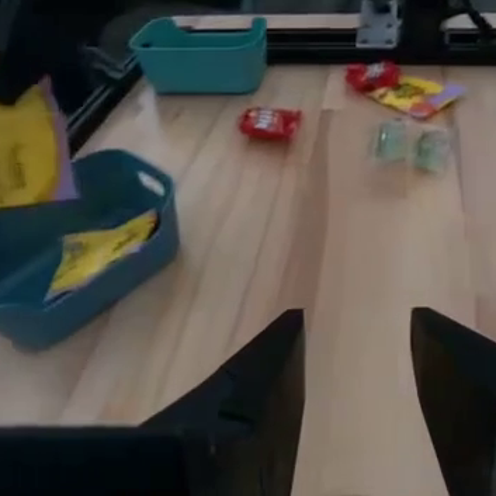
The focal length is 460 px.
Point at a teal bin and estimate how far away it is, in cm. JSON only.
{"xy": [200, 62], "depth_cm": 52.1}
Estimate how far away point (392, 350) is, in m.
0.29
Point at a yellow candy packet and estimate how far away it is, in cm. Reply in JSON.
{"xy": [418, 97], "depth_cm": 50.7}
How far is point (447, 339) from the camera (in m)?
0.09
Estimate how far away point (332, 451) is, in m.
0.25
